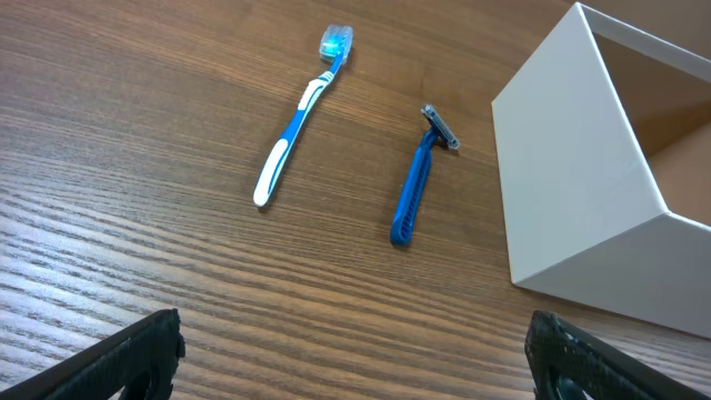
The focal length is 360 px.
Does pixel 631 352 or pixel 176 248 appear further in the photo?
pixel 631 352

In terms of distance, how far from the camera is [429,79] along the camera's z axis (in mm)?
333

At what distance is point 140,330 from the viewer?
0.259 ft

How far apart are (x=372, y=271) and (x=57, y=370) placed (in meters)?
0.167

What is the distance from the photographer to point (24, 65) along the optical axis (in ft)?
0.710

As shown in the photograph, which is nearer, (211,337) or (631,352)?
(211,337)

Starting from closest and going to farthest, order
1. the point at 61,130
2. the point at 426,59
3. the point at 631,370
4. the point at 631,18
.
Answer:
the point at 631,370 → the point at 61,130 → the point at 426,59 → the point at 631,18

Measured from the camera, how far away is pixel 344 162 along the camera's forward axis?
0.828ft

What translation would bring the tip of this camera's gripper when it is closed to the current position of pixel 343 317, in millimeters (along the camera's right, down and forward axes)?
(-6, 30, 102)

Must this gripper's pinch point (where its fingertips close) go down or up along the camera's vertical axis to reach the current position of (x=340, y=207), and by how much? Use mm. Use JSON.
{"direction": "up", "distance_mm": 30}

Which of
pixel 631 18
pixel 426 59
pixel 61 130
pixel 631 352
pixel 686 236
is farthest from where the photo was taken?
pixel 631 18

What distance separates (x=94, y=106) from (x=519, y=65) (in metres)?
0.398

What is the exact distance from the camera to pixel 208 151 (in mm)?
224

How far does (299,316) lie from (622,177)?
7.14 inches

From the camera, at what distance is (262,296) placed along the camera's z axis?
0.624 ft

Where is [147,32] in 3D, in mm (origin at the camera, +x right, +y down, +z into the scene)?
(-152, -122, 260)

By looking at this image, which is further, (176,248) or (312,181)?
(312,181)

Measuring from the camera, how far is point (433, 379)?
0.195 meters

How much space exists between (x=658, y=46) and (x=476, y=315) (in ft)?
0.832

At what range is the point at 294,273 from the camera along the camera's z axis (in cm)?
20.2

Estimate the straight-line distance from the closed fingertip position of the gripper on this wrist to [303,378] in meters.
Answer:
0.100

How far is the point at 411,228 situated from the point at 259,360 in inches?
4.64

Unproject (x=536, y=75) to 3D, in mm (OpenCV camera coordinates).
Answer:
(142, -99, 282)

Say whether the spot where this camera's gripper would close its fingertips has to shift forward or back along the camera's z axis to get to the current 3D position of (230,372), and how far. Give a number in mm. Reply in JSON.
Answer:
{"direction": "forward", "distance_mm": 73}

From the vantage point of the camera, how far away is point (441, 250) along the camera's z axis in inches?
9.42

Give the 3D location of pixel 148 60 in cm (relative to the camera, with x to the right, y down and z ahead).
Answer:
(-14.3, -9.7, 24.7)
